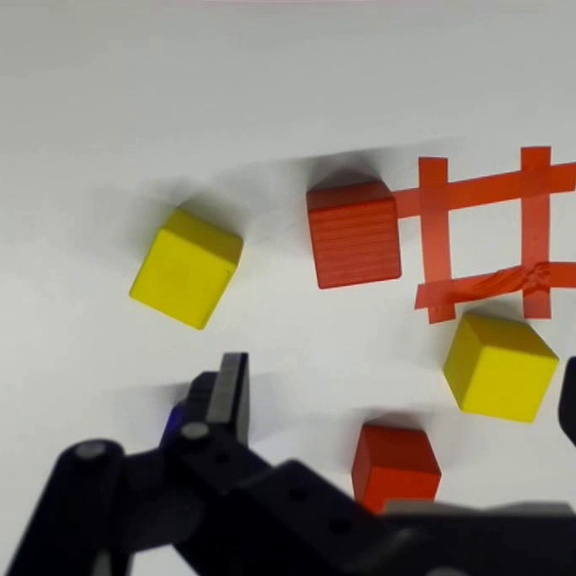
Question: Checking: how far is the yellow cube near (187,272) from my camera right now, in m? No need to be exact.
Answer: I'd say 0.34 m.

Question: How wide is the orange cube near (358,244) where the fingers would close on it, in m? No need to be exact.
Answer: Close to 0.05 m.

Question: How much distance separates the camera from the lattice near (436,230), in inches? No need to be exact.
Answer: Estimated at 15 in.

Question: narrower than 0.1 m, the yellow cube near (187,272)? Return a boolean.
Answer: true

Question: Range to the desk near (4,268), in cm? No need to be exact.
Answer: 39 cm from the camera.

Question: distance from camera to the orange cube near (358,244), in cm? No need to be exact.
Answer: Approximately 33 cm.

